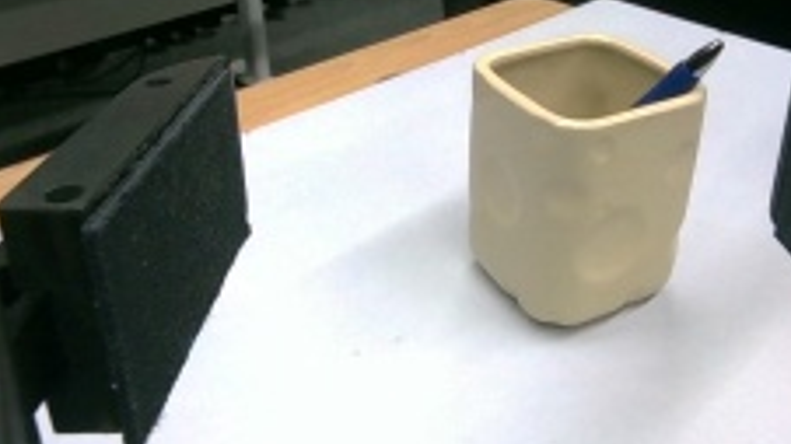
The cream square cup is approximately 0.096 meters in width.
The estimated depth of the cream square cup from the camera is 0.293 meters.
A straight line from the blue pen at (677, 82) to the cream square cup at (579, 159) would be 0.060 meters long.
